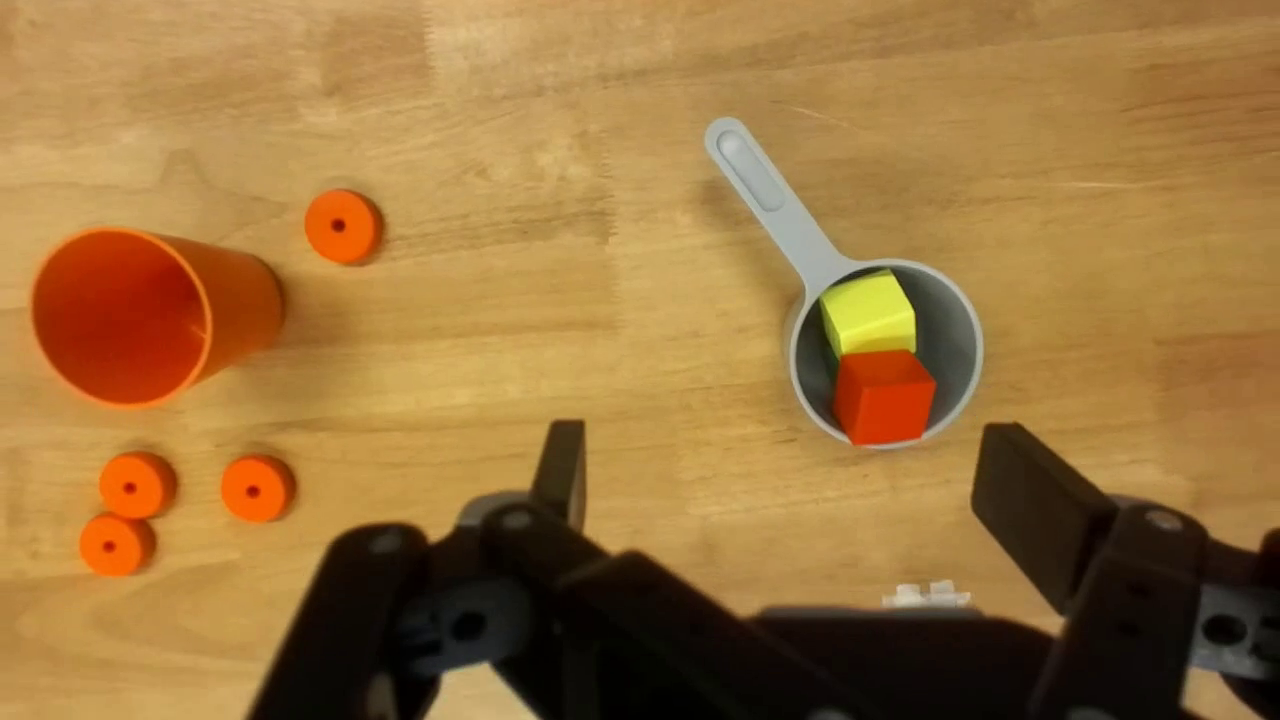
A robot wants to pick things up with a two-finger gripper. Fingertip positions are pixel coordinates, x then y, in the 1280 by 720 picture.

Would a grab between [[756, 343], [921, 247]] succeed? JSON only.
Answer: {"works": true}

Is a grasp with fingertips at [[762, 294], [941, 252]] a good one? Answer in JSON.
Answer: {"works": true}

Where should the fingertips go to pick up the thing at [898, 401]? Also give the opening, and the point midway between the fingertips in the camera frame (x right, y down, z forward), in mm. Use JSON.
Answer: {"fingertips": [[766, 331], [947, 270]], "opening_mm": 89, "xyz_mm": [102, -30, 350]}

